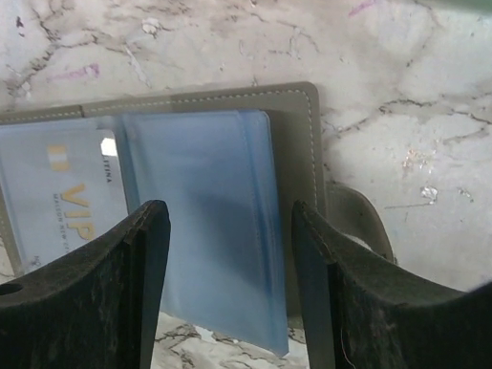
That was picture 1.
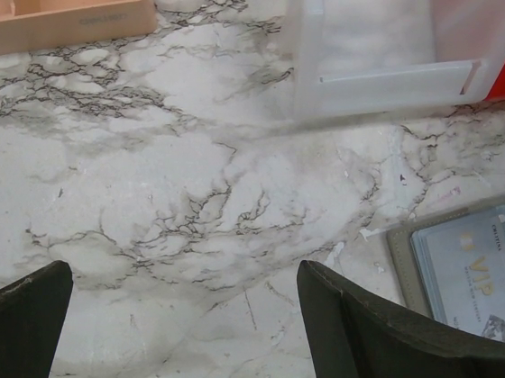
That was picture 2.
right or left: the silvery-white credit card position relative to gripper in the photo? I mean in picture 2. Right
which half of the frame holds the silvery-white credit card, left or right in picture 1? Left
